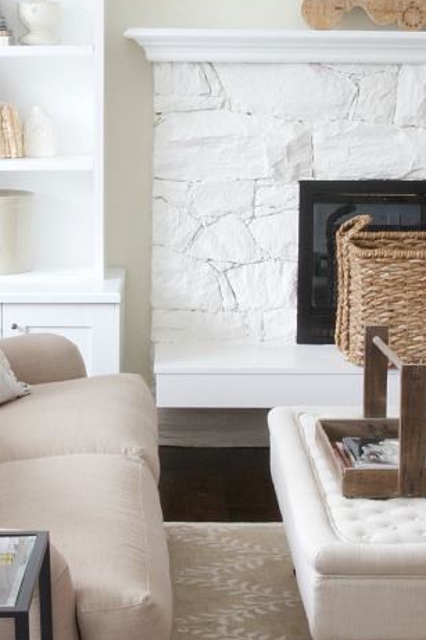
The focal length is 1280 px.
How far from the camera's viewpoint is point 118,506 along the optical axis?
255 centimetres

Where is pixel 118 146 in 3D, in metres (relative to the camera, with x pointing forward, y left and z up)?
(4.53, 0.34, 0.62)

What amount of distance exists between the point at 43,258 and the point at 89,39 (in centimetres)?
79

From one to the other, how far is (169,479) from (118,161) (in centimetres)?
116

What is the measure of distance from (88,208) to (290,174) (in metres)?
0.73

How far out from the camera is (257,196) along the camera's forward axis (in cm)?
450

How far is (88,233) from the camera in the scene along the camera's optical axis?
4.54 metres

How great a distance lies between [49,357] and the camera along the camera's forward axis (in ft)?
11.8

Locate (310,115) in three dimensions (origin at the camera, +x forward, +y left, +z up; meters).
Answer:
(4.44, -0.34, 0.71)

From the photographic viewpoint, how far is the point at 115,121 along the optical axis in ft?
14.8

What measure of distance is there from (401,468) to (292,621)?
60 centimetres

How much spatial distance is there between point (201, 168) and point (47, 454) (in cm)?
179

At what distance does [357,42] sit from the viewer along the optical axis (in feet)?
14.0

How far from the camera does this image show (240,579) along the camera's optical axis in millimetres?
3282

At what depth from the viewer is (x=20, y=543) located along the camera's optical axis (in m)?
2.02

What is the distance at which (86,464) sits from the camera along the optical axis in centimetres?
279

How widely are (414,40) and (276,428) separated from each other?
1691 millimetres

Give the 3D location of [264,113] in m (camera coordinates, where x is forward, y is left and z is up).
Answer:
(4.43, -0.18, 0.72)
